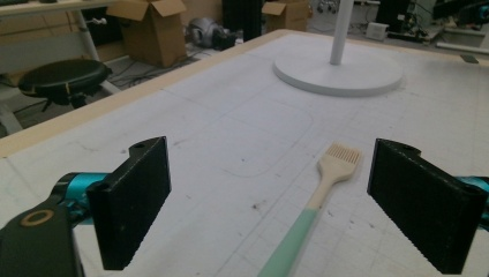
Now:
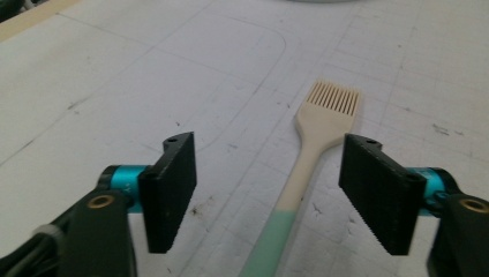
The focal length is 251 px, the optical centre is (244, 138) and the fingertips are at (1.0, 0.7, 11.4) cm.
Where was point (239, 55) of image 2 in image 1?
[281, 124]
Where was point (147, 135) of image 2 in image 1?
[223, 164]
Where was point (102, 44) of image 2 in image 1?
[192, 109]
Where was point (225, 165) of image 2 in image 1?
[273, 185]
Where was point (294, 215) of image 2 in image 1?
[315, 213]
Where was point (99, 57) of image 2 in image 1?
[191, 117]
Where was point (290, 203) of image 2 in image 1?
[313, 205]
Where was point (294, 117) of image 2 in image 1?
[317, 162]
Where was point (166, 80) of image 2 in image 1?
[234, 134]
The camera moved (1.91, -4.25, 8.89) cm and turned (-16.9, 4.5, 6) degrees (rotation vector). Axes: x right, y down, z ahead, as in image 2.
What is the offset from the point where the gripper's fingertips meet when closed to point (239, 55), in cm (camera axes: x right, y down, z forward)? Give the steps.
Match in image 1: (281, 124)
Lens distortion: small
Corrected for the turn = (281, 124) rotated by (16.9, -4.5, -6) degrees = (257, 44)
Parallax in x = 257 - 239 = 18 px
Pixels from centre = 257 - 244 = 13 px
Depth = (focal length * move right - pixels from centre * move ahead) / parallax = (251 * 1.91 - 13 * 8.89) / 18 = (479.41 - 115.57) / 18 = 363.84 / 18 = 20.2 cm
Right of the camera = (x - centre x) * depth / focal length = (239 - 244) * 20.2 / 251 = -0.4 cm
Down from the camera = (y - centre y) * depth / focal length = (55 - 138) * 20.2 / 251 = -6.7 cm
From the fingertips = (right, down, depth) - fingertips = (-0.4, -6.7, 20.2) - (1.0, 0.7, 11.4) = (-1.4, -7.4, 8.8) cm
Is that point where the fingertips would close? no
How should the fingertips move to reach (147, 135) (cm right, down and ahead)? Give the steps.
Match in image 1: (223, 164)
Lens distortion: small
Corrected for the turn = (223, 164) rotated by (16.9, -4.5, -6) degrees = (201, 92)
Parallax in x = 201 - 147 = 54 px
Pixels from centre = 201 - 244 = -43 px
Depth = (focal length * move right - pixels from centre * move ahead) / parallax = (251 * 1.91 - (-43) * 8.89) / 54 = (479.41 - (-382.27)) / 54 = 861.68 / 54 = 16.0 cm
Right of the camera = (x - centre x) * depth / focal length = (147 - 244) * 16.0 / 251 = -6.2 cm
Down from the camera = (y - centre y) * depth / focal length = (135 - 138) * 16.0 / 251 = -0.2 cm
From the fingertips = (right, down, depth) - fingertips = (-6.2, -0.2, 16.0) - (1.0, 0.7, 11.4) = (-7.2, -0.9, 4.6) cm
Is that point where the fingertips would close? no
